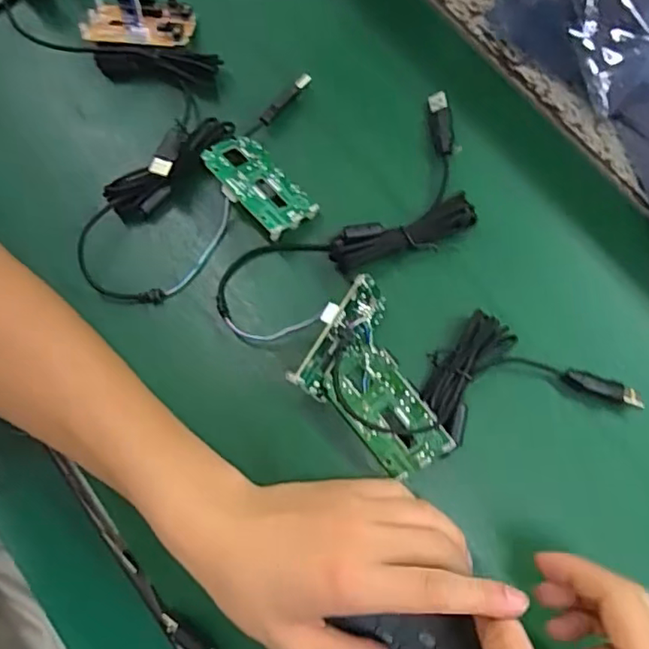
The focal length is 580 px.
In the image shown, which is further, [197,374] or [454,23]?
[454,23]

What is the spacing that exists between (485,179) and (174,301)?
0.770 feet

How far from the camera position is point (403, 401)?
1.115 feet

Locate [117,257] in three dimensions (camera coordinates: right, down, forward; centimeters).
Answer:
(-14.5, -4.7, 40.6)

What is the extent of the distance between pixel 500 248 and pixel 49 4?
41.4 centimetres

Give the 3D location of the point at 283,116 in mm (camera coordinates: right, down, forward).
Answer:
(-30, -153, 425)

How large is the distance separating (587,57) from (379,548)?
0.35 metres

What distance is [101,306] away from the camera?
39.9 centimetres

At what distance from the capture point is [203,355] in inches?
15.71

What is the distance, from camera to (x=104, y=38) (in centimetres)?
44.3

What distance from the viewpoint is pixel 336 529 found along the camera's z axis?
30.4cm

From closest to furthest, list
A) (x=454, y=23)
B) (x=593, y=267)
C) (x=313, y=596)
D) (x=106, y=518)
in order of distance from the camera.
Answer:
(x=313, y=596) → (x=106, y=518) → (x=593, y=267) → (x=454, y=23)

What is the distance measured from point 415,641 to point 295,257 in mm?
251

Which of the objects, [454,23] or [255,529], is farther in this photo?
[454,23]

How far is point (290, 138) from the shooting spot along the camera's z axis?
16.74 inches

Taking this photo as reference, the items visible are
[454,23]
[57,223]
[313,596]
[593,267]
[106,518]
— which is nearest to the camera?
[313,596]

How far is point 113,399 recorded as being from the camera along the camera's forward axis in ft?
1.07

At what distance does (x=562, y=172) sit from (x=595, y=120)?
0.156ft

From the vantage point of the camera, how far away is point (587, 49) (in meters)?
0.40

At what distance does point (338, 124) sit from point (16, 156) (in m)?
0.51

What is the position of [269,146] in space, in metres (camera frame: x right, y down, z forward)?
(-0.040, -0.128, 0.418)

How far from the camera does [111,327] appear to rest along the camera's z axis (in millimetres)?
403

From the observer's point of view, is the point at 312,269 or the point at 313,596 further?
the point at 312,269
